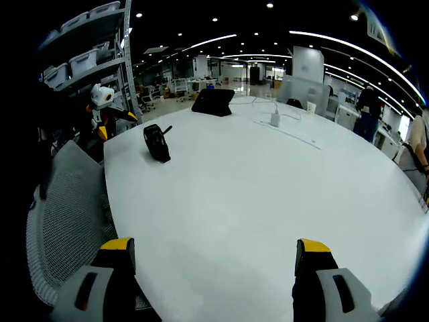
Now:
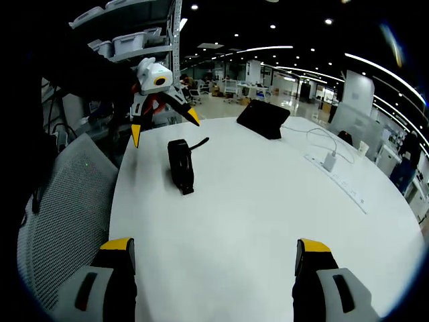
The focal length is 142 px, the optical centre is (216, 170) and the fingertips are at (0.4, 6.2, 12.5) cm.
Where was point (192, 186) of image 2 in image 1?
[168, 155]
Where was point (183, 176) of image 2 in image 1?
[160, 151]
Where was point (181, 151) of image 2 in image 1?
[156, 131]
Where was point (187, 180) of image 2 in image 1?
[164, 152]
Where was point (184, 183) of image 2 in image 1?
[161, 155]
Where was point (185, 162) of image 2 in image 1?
[160, 138]
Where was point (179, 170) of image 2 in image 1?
[156, 146]
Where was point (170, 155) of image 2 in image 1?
[148, 135]
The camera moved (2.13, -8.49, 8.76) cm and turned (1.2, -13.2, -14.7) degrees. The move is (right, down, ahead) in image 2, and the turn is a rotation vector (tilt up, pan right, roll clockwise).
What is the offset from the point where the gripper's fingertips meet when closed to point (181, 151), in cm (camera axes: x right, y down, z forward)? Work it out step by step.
Match in image 1: (156, 131)
Lens distortion: too large to triangulate
Depth by eye ≈ 27.6 cm
Right of the camera ≈ -7.0 cm
Down from the camera ≈ -3.7 cm
From the fingertips = (right, down, depth) - fingertips = (-7.0, -3.7, 27.6) - (0.4, 6.2, 12.5) = (-7.4, -9.9, 15.1) cm
Between the fingers? no
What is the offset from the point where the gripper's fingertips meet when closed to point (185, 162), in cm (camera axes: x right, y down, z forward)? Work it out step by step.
Match in image 1: (160, 138)
Lens distortion: too large to triangulate
Depth by eye ≈ 28.1 cm
Right of the camera ≈ -6.3 cm
Down from the camera ≈ -1.5 cm
From the fingertips = (right, down, depth) - fingertips = (-6.3, -1.5, 28.1) - (0.4, 6.2, 12.5) = (-6.7, -7.7, 15.6) cm
Between the fingers? no
